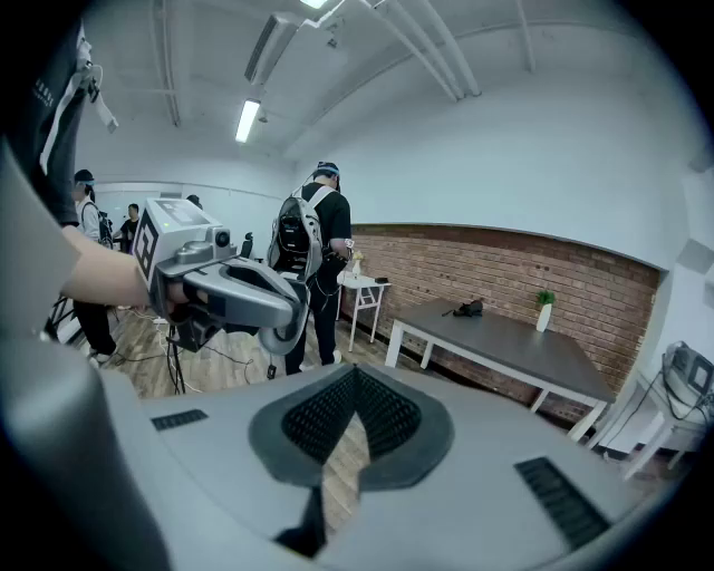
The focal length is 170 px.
- Can you tell me whether the spot at <302, 144> or the spot at <272, 276> is closer to the camera? Answer in a sentence.
- Of the spot at <302, 144> and the spot at <272, 276>, nearest the camera position is the spot at <272, 276>.
- what is distance of the spot at <485, 271> to the camera
Answer in a sentence.
- Relative to the camera, the spot at <485, 271> sits at a depth of 1.21 meters.
- Tell me how far into the scene the spot at <412, 323> sits, measured from the camera. Answer in a sentence.
- Looking through the camera, the spot at <412, 323> is about 0.89 meters away.
- how far behind the spot at <380, 261>, depth-wise, is the spot at <292, 144>? Answer in a sentence.
- Along the depth axis, the spot at <292, 144> lies beyond the spot at <380, 261> by 0.78 meters.
